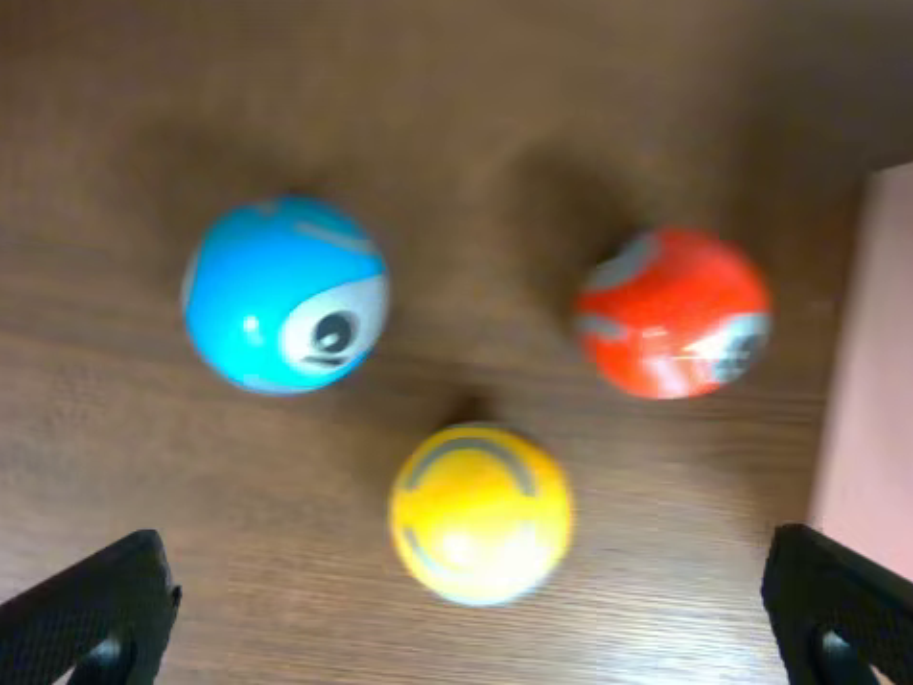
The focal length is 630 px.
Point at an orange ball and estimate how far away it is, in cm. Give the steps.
Pixel: (672, 304)
Edge pixels: (598, 369), (749, 263)
Span in the image = sqrt((749 - 598)**2 + (369 - 263)**2) = 184 px
Real span ~ 6.0 cm
Depth = focal length * real span / span in the image = 630 * 6.0 / 184 = 20.5 cm
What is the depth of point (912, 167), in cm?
23.8
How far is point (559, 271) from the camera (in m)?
0.25
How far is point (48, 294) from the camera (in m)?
0.21
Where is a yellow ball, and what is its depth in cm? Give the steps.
Pixel: (480, 505)
Edge pixels: (406, 462), (553, 567)
Span in the image = sqrt((553 - 406)**2 + (567 - 462)**2) = 181 px
Real span ~ 5.7 cm
Depth = focal length * real span / span in the image = 630 * 5.7 / 181 = 19.8 cm
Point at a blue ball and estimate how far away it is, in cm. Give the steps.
Pixel: (284, 298)
Edge pixels: (185, 310), (386, 281)
Span in the image = sqrt((386 - 185)**2 + (310 - 281)**2) = 203 px
Real span ~ 5.8 cm
Depth = focal length * real span / span in the image = 630 * 5.8 / 203 = 18.0 cm
